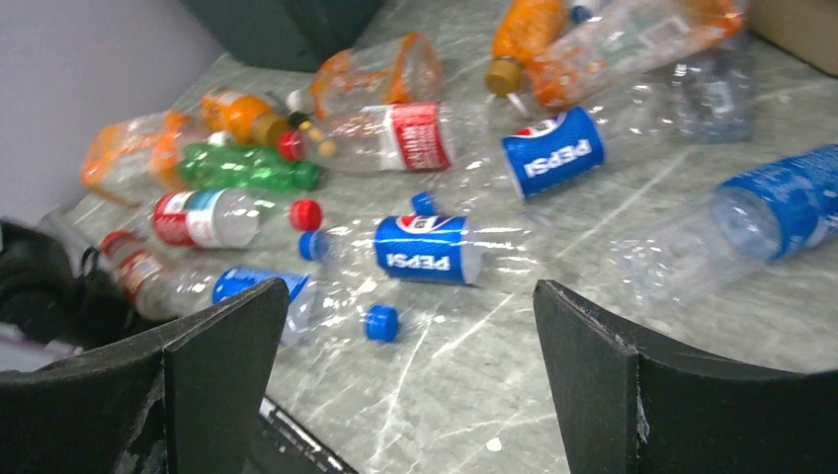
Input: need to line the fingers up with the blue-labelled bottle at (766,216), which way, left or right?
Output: right
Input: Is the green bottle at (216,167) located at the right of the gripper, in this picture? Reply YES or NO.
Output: NO
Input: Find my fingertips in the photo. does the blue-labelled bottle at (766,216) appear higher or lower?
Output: higher
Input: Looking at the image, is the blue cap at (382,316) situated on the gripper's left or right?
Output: left
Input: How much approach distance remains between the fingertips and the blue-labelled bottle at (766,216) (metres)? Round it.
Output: approximately 0.10 m
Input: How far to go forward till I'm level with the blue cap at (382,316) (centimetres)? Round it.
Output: approximately 9 cm
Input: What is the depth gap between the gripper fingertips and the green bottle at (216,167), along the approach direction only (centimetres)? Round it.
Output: approximately 28 cm
